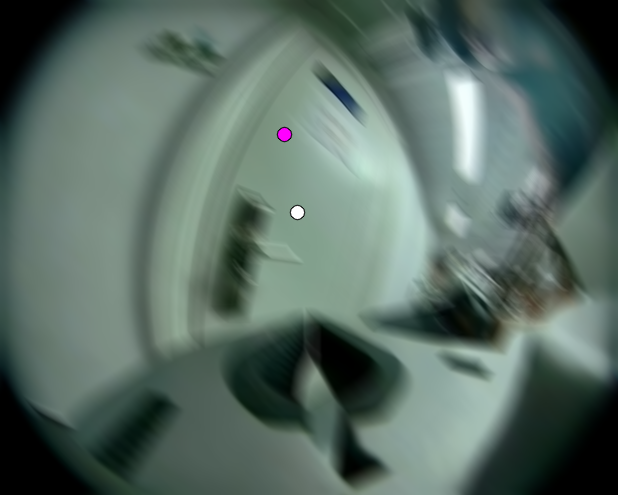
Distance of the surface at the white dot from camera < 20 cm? no
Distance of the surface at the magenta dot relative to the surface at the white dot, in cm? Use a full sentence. As the crow flies, the surface at the white dot to the surface at the magenta dot is 24.0 cm.
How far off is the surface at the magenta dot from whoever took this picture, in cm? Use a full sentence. The distance between the lens and the surface at the magenta dot is 36.6 cm.
